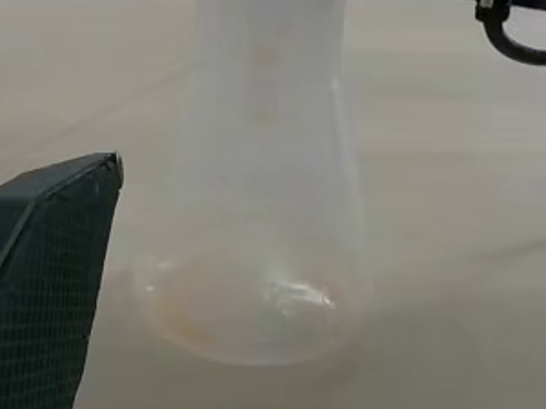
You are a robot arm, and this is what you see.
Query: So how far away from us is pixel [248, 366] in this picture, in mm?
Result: 246mm
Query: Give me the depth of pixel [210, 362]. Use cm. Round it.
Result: 25cm
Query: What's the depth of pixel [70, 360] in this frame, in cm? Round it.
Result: 8cm
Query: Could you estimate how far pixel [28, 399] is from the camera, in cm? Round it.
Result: 7cm
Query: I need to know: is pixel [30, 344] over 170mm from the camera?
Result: No
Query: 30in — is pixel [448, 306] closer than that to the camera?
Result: Yes
